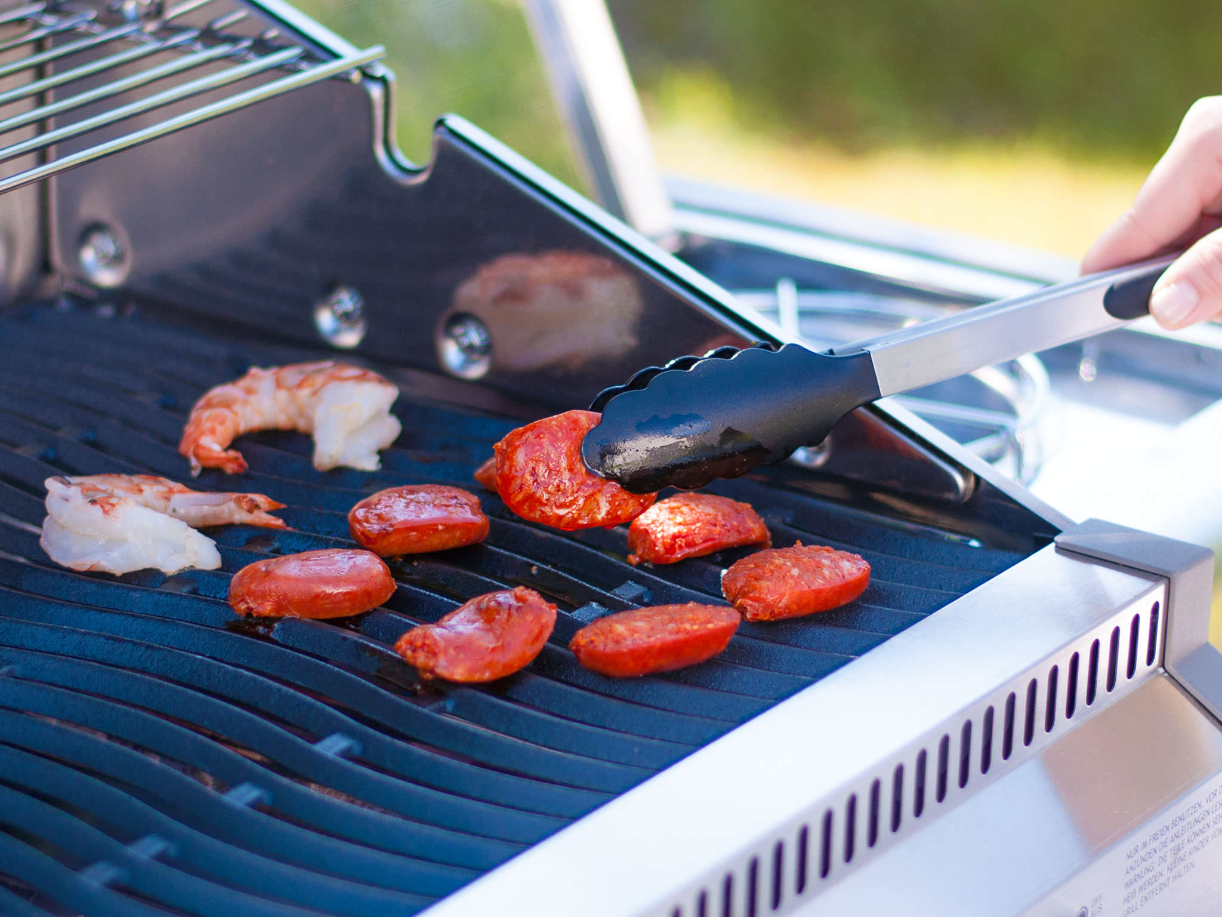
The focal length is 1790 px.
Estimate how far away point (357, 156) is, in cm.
77.6
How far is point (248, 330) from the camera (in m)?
0.834
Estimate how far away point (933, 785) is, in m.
0.539
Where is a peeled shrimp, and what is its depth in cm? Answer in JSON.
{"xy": [142, 521], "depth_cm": 63.2}
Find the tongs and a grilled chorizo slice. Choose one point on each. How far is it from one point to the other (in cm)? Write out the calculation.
Tongs: at (826, 384), depth ≈ 59.8 cm
Grilled chorizo slice: at (654, 639), depth ≈ 56.6 cm
Difference across the image ≈ 10.0 cm
Depth difference = 59.8 - 56.6 = 3.2 cm
Distance = √(difference across the image² + depth difference²) = √(10.0² + 3.2²) = 10.5 cm
